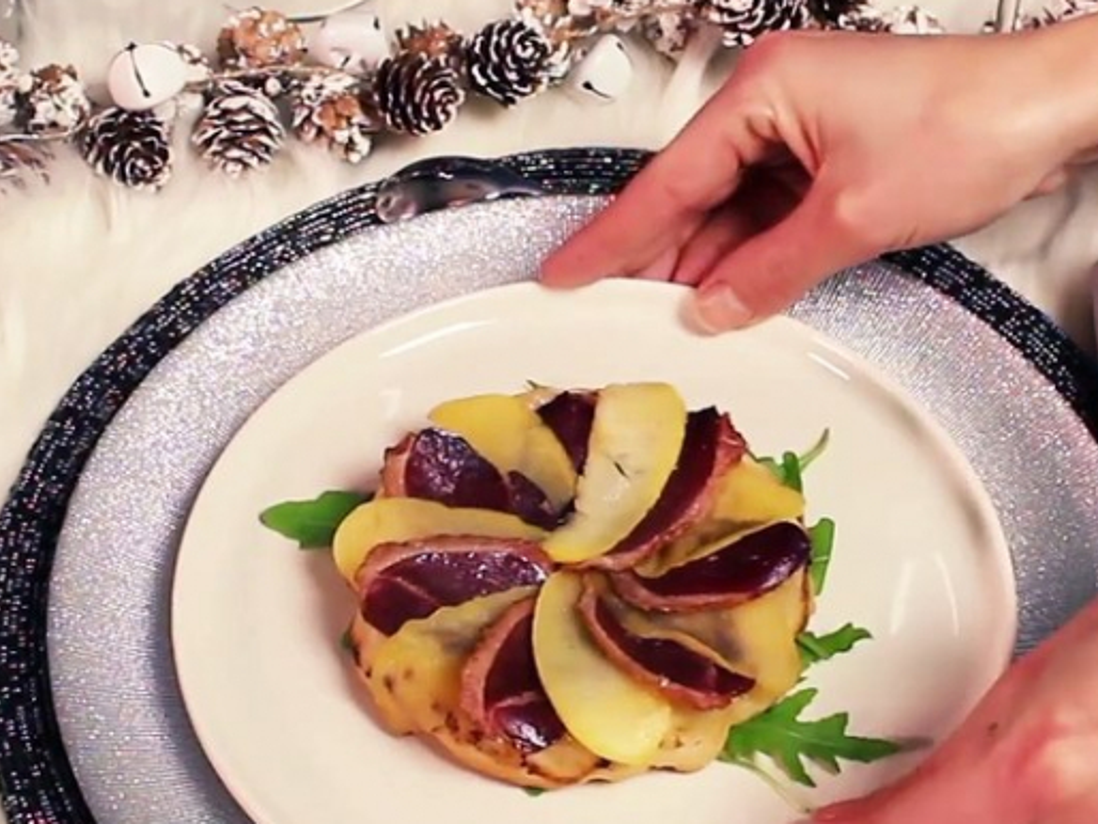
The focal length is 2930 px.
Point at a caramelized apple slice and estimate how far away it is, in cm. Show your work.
Pixel: (415, 528)
Edge pixels: (336, 536), (541, 530)
Apparent span = √((541 - 336)² + (536 - 530)²) = 205 px
True span ≈ 5.8 cm
Distance from the camera = focal length · true span / apparent span = 2930 · 5.8 / 205 = 82.9 cm
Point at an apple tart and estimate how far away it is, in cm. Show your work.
Pixel: (577, 583)
Edge pixels: (355, 588), (808, 579)
Apparent span = √((808 - 355)² + (588 - 579)²) = 453 px
True span ≈ 12.6 cm
Distance from the camera = focal length · true span / apparent span = 2930 · 12.6 / 453 = 81.5 cm
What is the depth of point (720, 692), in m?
0.794
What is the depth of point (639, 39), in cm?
101.1
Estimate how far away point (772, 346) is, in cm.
90.6
